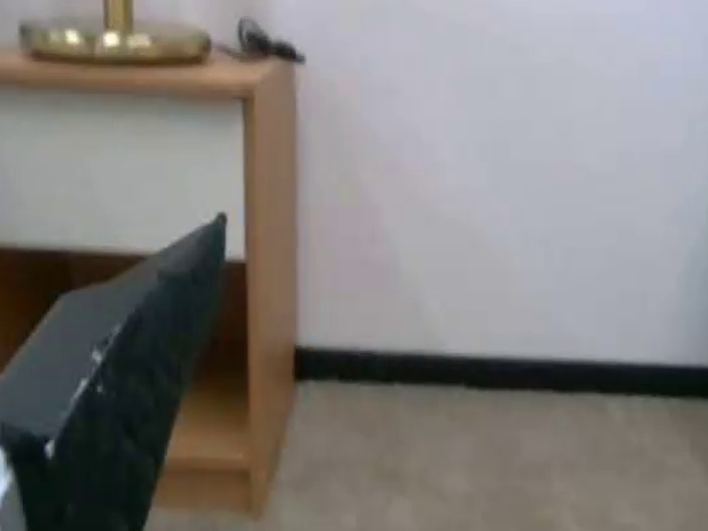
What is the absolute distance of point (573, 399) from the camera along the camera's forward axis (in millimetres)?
1160

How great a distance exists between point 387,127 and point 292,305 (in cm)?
27.8

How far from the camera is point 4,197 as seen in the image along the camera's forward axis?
824 millimetres

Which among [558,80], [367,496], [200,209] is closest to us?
[200,209]

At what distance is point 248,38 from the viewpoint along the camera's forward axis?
1.068 metres

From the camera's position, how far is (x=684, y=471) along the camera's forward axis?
985 mm

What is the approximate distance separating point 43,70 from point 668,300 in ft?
3.318

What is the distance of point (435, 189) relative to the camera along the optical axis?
112.6 centimetres

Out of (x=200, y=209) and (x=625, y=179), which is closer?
(x=200, y=209)

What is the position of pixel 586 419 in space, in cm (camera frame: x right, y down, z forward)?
(41.0, 20.2, 111.0)

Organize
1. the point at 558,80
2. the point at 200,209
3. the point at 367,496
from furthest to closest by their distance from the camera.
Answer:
the point at 558,80 → the point at 367,496 → the point at 200,209

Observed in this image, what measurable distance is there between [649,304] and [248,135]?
2.504 feet

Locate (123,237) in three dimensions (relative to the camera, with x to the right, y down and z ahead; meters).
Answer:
(-0.275, -0.026, 0.827)

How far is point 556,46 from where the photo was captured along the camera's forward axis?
3.460 feet

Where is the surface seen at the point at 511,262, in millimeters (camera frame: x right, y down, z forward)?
(284, -4, 1143)

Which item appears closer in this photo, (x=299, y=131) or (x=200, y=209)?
(x=200, y=209)

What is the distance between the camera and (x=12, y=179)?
2.684ft

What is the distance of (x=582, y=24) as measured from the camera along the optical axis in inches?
41.04

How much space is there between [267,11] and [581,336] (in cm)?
69.6

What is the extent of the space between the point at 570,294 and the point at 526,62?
0.323 meters

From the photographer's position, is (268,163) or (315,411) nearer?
(268,163)

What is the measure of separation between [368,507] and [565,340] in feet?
1.525

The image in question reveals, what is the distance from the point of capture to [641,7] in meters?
1.026
